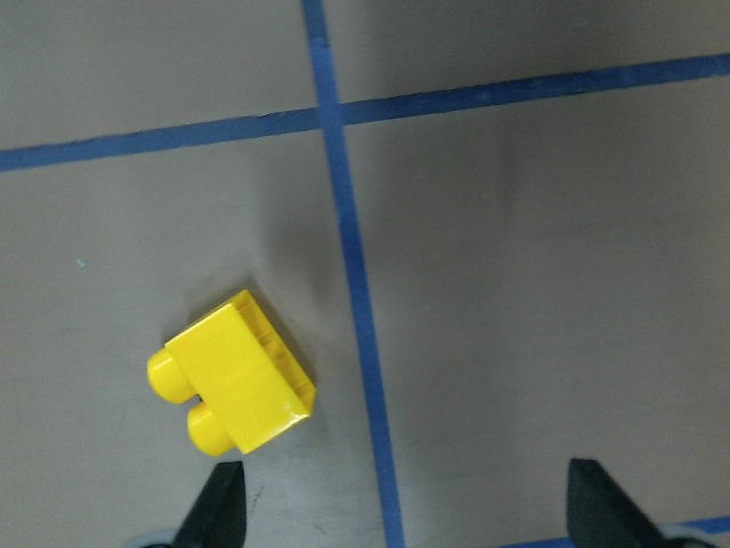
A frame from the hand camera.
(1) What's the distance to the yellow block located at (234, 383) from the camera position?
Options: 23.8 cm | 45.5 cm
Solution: 23.8 cm
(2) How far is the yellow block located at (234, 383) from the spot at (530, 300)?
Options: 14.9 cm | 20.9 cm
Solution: 14.9 cm
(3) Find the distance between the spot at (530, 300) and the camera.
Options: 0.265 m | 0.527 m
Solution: 0.265 m
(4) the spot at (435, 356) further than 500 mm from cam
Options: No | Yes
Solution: No
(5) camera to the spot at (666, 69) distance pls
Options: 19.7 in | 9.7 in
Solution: 9.7 in
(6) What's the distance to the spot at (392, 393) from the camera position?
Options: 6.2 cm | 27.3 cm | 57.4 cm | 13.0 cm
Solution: 27.3 cm
